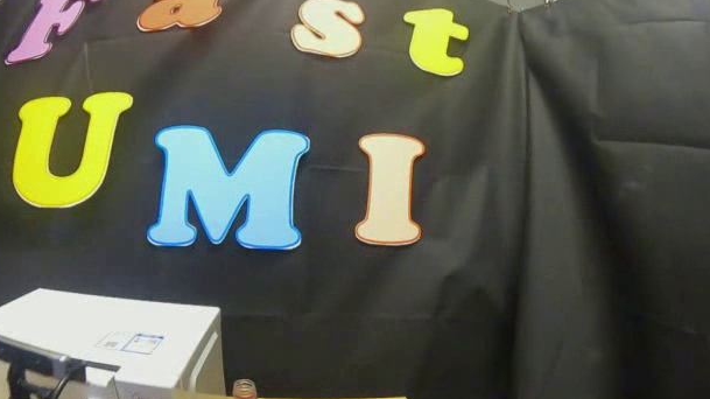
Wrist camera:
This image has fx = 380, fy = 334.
Q: Let me know the depth of the surface at (436,289). In cm, please. No need to be exact. Number only.
A: 82
Q: How far from the camera would you say the microwave at pixel (120,359) is (cm)? No need to be exact. Number only.
A: 35
Q: Report the depth value at the surface at (96,166). In cm, please. No need to be exact. Number only.
A: 69
Q: What's the z-distance of the surface at (520,180) from the camera (cm)? No need to be exact. Number only.
A: 85
Q: What depth does the camera see the surface at (264,169) at (cm)? No need to be exact. Number only.
A: 77
